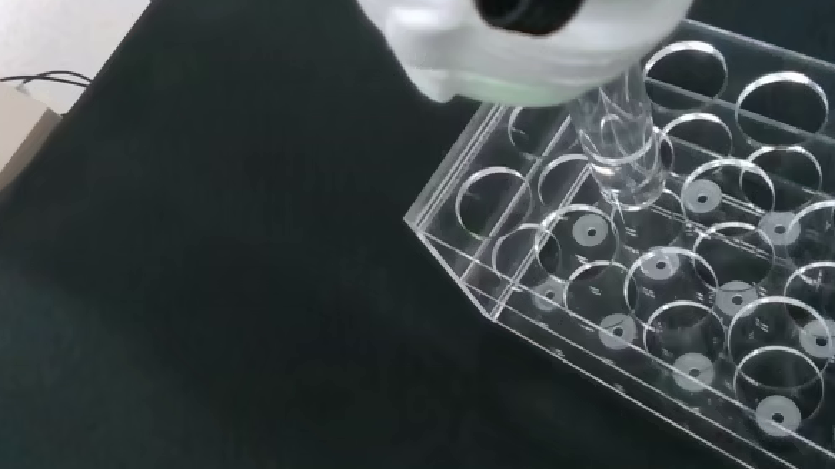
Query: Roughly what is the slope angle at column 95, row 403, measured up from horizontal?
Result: ~0°
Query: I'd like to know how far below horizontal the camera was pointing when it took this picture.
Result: ~58°
